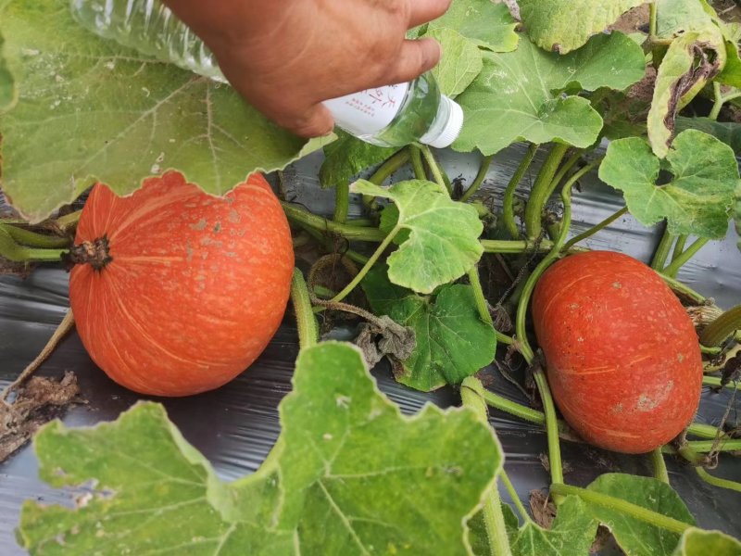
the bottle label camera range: 55 cm.
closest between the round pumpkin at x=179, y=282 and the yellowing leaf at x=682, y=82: The round pumpkin.
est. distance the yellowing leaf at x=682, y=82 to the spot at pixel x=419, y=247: 24 cm.
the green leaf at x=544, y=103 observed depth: 70 cm.
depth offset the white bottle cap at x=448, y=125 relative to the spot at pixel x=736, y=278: -18 cm.
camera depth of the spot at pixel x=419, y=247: 62 cm.
